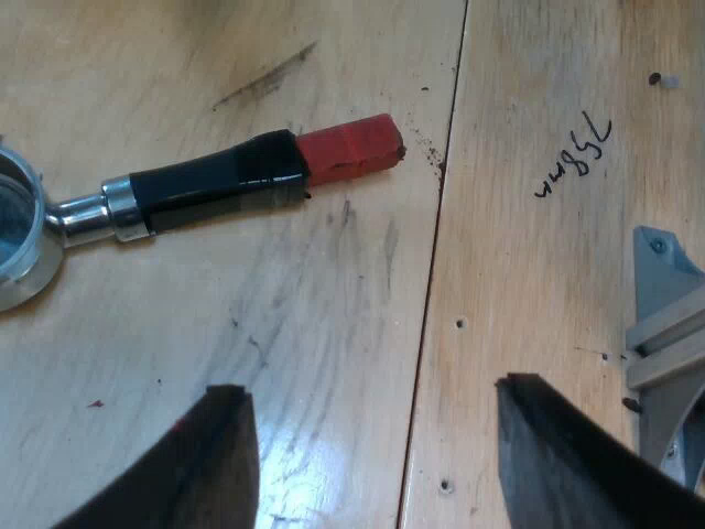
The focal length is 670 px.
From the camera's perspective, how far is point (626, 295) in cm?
31.9

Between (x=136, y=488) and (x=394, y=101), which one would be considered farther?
(x=394, y=101)

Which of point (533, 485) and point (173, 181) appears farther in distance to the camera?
point (173, 181)

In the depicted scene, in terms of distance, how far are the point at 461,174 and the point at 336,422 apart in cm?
13.8

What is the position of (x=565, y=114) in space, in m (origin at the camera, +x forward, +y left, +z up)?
(0.357, -0.109, 0.089)

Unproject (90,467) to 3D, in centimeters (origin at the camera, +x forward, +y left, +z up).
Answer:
(24.8, 10.0, -6.9)

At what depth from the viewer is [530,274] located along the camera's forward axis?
315 millimetres

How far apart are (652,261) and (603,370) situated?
0.064 m

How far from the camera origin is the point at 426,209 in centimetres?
31.9

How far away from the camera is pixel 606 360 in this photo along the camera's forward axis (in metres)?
0.304

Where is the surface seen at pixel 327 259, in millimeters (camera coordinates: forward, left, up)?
(299, 15, 10)

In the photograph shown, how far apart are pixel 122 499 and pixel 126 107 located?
0.264m

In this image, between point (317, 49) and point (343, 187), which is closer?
point (343, 187)

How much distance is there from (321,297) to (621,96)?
208mm

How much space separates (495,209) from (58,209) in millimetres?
193

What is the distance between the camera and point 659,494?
3.11 inches

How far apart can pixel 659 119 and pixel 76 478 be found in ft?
1.095

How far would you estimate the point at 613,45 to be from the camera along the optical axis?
0.383 meters

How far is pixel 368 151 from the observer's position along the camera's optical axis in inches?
11.84

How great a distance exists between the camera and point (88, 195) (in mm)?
270

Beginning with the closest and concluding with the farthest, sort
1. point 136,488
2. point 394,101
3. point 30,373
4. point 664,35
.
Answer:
1. point 136,488
2. point 30,373
3. point 394,101
4. point 664,35

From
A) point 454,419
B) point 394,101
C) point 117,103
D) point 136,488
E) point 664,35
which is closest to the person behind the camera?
point 136,488

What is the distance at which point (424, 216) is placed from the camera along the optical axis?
0.317 metres
